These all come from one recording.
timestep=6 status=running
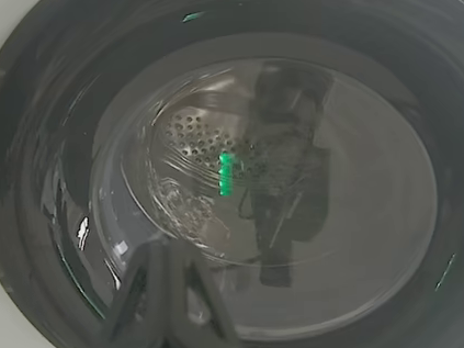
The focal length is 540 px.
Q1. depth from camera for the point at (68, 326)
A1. 50 cm.

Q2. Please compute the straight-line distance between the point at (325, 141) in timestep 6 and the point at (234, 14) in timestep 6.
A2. 16 cm.

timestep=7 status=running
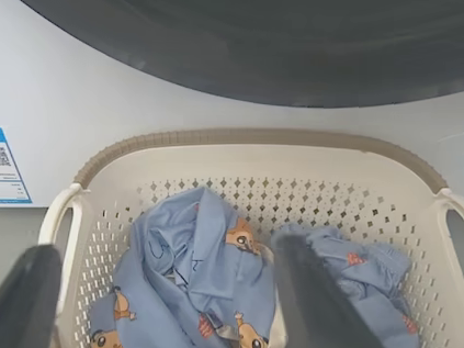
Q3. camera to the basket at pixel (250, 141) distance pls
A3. 43 cm.

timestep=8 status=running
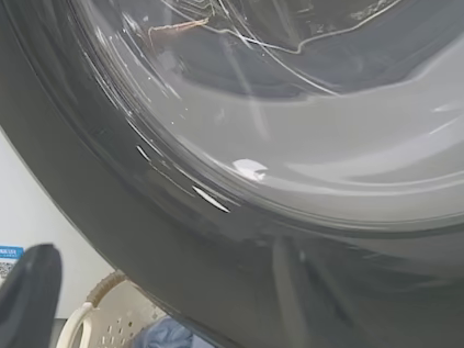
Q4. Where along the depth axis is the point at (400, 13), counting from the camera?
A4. 40 cm.

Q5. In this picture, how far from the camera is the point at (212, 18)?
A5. 40 cm.

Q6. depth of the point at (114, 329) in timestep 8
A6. 48 cm.

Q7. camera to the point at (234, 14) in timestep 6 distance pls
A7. 35 cm.

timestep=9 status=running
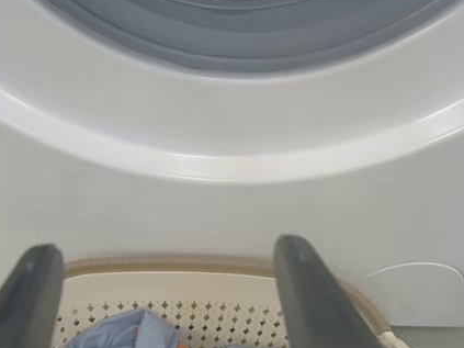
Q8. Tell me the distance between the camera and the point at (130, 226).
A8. 39 cm.

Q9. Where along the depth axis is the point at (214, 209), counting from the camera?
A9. 39 cm.

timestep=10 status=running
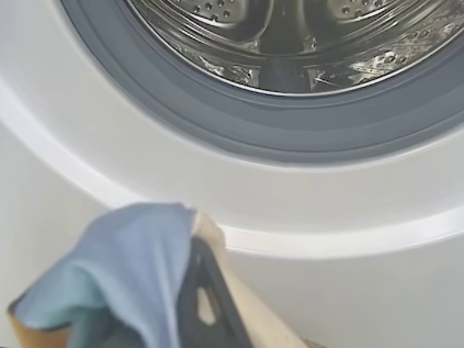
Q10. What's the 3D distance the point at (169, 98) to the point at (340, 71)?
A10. 12 cm.

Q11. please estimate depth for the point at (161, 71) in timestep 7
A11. 35 cm.

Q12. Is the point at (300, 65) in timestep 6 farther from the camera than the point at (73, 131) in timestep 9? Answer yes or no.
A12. Yes.

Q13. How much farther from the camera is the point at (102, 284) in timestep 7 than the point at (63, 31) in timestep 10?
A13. 10 cm.

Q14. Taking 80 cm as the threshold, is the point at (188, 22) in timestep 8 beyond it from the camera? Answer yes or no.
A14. No.

